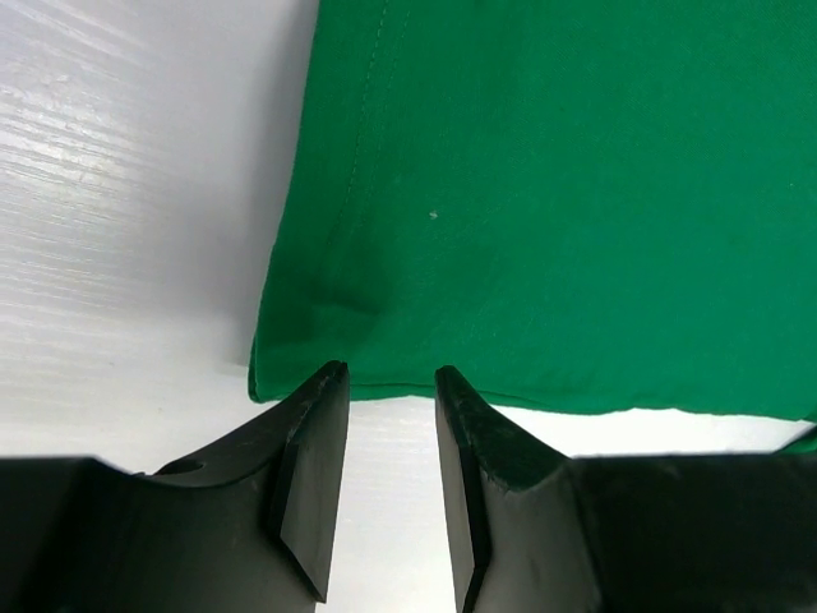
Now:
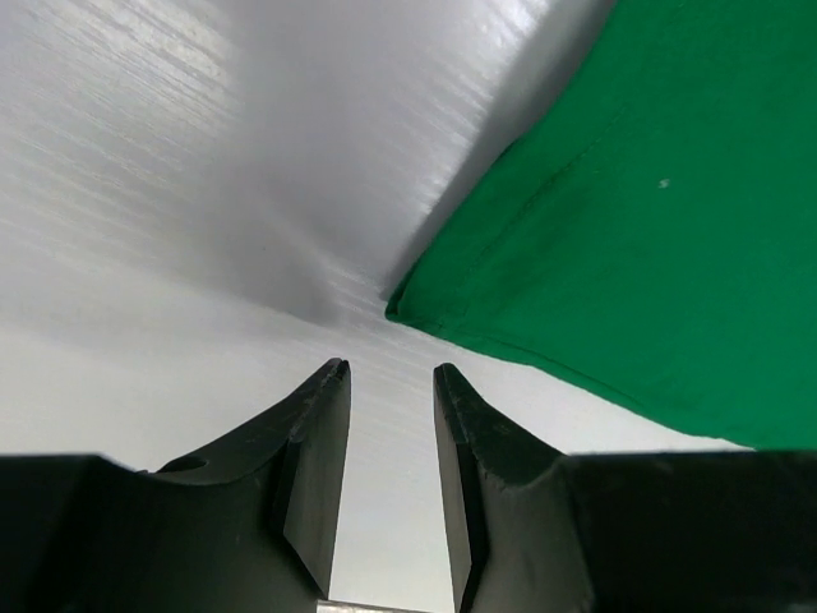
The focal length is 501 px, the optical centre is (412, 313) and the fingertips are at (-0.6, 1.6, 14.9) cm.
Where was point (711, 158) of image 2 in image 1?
[466, 182]
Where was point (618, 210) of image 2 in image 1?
[407, 246]
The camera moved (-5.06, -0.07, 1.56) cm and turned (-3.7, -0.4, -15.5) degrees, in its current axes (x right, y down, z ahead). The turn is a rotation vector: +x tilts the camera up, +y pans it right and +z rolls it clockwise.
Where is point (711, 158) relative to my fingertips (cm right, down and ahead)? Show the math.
Match in image 1: (466, 182)
Lens distortion: small
With the camera's turn undone = (466, 182) rotated by (3.7, 0.4, 15.5) degrees = (509, 167)
Parallax in x = 509 − 711 = -202 px
Pixels from centre = 509 − 412 = 97 px
Depth = (focal length × move right − pixels from centre × move ahead) / parallax = (501 × (-5.06) − 97 × 1.56) / (-202) = (-2535.06 − 151.32) / (-202) = -2686.38 / (-202) = 13.3 cm
Right of the camera ≈ 8.1 cm
Down from the camera ≈ -4.2 cm
Offset = (right, down, depth) − fingertips = (8.1, -4.2, 13.3) − (-0.6, 1.6, 14.9) = (8.7, -5.8, -1.6) cm
Between the fingers? no
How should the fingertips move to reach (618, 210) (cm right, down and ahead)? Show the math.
Match in image 1: (407, 246)
Lens distortion: small
With the camera's turn undone = (407, 246) rotated by (3.7, 0.4, 15.5) degrees = (433, 215)
Parallax in x = 433 − 618 = -185 px
Pixels from centre = 433 − 412 = 21 px
Depth = (focal length × move right − pixels from centre × move ahead) / parallax = (501 × (-5.06) − 21 × 1.56) / (-185) = (-2535.06 − 32.76) / (-185) = -2567.82 / (-185) = 13.9 cm
Right of the camera = (x − centre x) × depth / focal length = (618 − 412) × 13.9 / 501 = 5.7 cm
Down from the camera = (y − centre y) × depth / focal length = (210 − 313) × 13.9 / 501 = -2.9 cm
Offset = (right, down, depth) − fingertips = (5.7, -2.9, 13.9) − (-0.6, 1.6, 14.9) = (6.3, -4.5, -1.0) cm
Between the fingers? no
